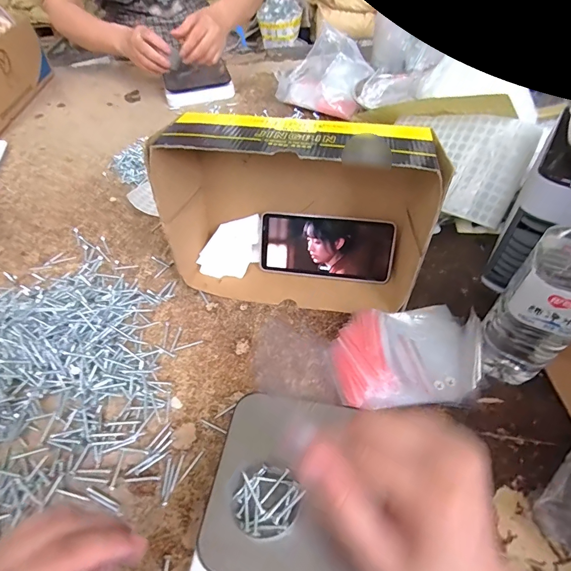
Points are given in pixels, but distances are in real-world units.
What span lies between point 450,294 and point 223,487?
1.105 ft

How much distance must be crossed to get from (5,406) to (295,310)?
1.046 feet

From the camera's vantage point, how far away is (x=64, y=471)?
0.340 metres

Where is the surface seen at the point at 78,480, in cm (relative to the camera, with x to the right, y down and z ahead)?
(-18.9, 17.8, 33.7)

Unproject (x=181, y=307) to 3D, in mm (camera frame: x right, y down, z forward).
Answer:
(-129, 27, 461)

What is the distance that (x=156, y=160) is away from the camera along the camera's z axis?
0.359 m

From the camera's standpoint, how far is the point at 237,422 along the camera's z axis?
333 millimetres

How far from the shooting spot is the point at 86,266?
0.497m

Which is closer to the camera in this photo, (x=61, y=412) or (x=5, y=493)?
(x=5, y=493)

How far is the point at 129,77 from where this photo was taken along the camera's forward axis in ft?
2.926

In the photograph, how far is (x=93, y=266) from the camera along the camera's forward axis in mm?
501

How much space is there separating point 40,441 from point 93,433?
0.168ft

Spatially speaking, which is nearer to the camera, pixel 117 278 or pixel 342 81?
pixel 117 278

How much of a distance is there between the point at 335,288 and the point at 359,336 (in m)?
0.103

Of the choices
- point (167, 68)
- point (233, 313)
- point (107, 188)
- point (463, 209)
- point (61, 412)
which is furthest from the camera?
point (167, 68)

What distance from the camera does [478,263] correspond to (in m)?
0.492

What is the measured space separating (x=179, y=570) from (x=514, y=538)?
10.72 inches

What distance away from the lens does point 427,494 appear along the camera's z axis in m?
0.158

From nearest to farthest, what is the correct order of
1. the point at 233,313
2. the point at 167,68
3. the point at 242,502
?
the point at 242,502
the point at 233,313
the point at 167,68

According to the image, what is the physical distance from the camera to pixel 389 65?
78.0 centimetres

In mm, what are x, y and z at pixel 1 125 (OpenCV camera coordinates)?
(-576, -324, 750)

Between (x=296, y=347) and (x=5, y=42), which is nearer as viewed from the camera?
(x=296, y=347)

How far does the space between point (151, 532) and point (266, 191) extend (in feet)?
1.210
